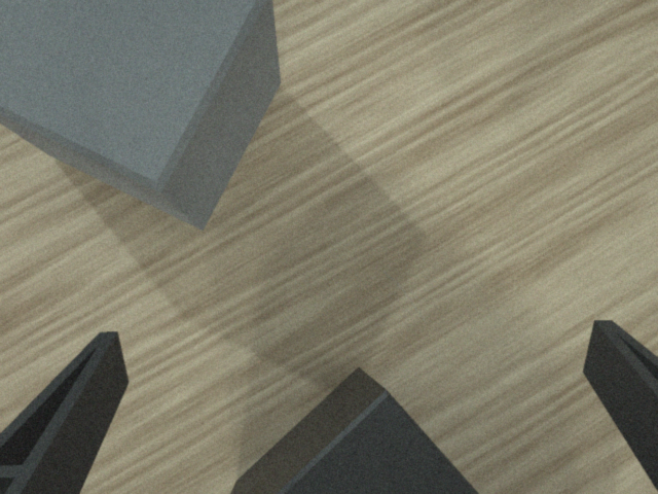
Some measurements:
Find the distance between the point at x=124, y=277 and the camera. I need it in inches. Format: JSON Answer: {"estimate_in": 6.0}
Find the distance between the point at x=574, y=74 and the camera. I need it in inches. Format: JSON Answer: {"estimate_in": 6.5}
Find the distance between the point at x=467, y=138 and the camera. I need it in inches. Format: JSON Answer: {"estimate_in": 6.4}
Find the distance between the cube seen at x=141, y=91 and the camera. I need it in inches. Format: JSON Answer: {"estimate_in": 4.3}
Find the distance between the point at x=36, y=189 and the camera. I need it in inches. Format: JSON Answer: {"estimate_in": 6.1}
Find the distance between the point at x=226, y=332 and the camera. I need it in inches. Format: JSON Answer: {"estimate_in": 6.0}
What's the distance from my viewpoint to the point at x=376, y=323? I need it in inches. Format: JSON Answer: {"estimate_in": 6.0}
Can you tell if the point at x=158, y=25 is more than 2 inches away from the camera? Format: JSON Answer: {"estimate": true}
